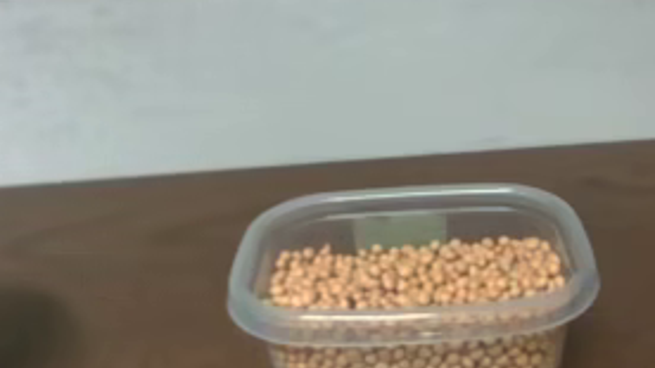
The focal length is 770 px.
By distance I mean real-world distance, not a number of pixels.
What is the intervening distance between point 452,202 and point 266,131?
25.7cm

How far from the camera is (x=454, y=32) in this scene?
1.915 ft

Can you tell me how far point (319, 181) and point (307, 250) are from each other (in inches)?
8.26

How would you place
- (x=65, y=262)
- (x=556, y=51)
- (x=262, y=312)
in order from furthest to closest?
1. (x=556, y=51)
2. (x=65, y=262)
3. (x=262, y=312)

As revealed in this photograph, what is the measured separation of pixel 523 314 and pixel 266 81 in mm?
358

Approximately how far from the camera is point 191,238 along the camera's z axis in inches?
21.05

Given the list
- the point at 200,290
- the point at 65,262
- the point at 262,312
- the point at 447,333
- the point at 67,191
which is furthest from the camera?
the point at 67,191

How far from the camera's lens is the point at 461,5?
0.576 m

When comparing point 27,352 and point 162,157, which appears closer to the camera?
point 27,352

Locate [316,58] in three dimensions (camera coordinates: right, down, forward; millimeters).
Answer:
(-5, -92, 595)

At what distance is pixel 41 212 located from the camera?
0.600 meters

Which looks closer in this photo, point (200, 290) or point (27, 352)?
point (27, 352)

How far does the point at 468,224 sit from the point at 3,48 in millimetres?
385

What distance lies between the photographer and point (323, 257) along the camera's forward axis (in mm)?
385

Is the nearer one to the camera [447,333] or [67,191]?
[447,333]

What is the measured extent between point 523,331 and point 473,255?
88mm

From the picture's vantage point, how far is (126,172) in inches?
25.10

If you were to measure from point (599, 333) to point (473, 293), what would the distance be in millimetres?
94

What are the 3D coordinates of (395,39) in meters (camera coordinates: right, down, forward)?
(0.053, -0.107, 0.588)

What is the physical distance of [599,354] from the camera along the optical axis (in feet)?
1.209

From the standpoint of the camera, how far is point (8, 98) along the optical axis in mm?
617

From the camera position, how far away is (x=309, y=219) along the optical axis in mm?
395

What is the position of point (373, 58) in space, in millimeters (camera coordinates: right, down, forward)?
(37, -93, 594)
